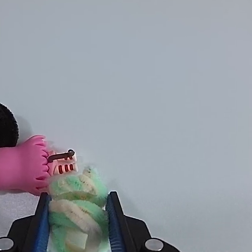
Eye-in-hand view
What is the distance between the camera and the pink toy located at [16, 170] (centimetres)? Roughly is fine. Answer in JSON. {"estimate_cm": 12}
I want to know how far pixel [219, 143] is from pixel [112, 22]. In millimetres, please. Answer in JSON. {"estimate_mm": 130}
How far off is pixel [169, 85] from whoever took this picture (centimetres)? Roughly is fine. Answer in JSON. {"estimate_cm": 17}
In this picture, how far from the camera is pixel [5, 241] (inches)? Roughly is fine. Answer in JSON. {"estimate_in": 3}
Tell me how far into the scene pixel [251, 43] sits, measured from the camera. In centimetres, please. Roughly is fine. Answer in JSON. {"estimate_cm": 19}
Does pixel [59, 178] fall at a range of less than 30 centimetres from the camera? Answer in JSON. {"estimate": true}
